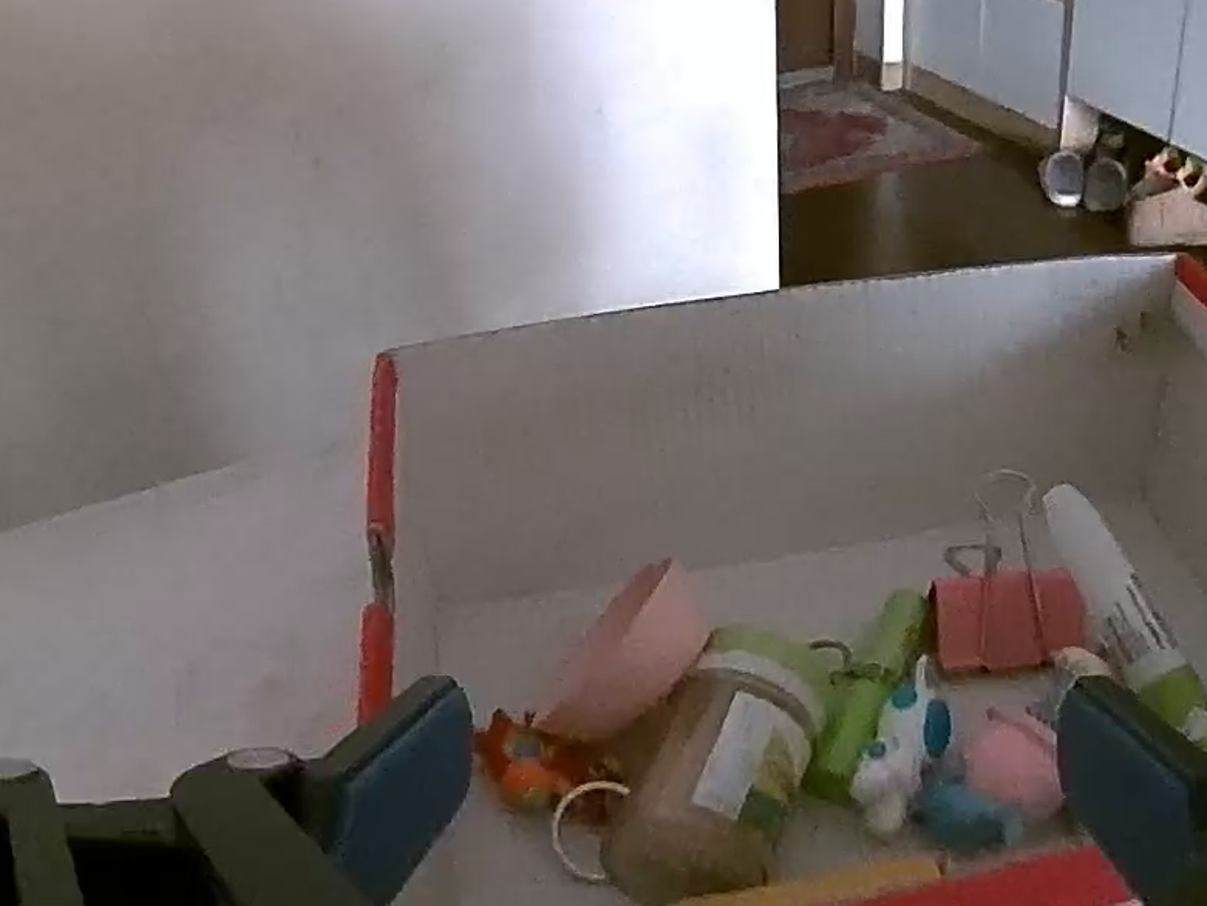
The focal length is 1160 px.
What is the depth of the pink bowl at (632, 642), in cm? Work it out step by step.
Actual span ~ 5.6 cm
Edge pixels: (565, 741), (688, 586)
Span in the image = sqrt((688 - 565)**2 + (741 - 586)**2) = 198 px
Distance from the camera = focal length * actual span / span in the image = 1160 * 5.6 / 198 = 32.8 cm
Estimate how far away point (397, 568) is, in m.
0.28
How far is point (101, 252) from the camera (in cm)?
94.1
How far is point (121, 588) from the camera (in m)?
0.39
